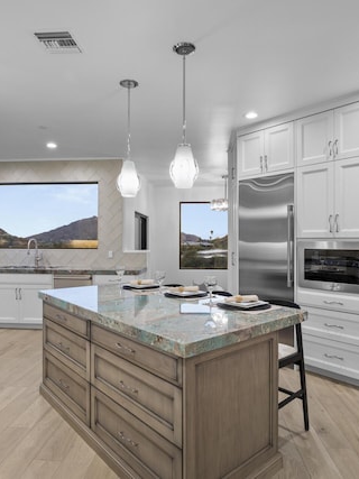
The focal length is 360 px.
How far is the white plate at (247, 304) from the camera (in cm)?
211.5
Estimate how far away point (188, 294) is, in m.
2.576
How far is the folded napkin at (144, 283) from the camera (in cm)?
294.1
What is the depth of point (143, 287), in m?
2.904
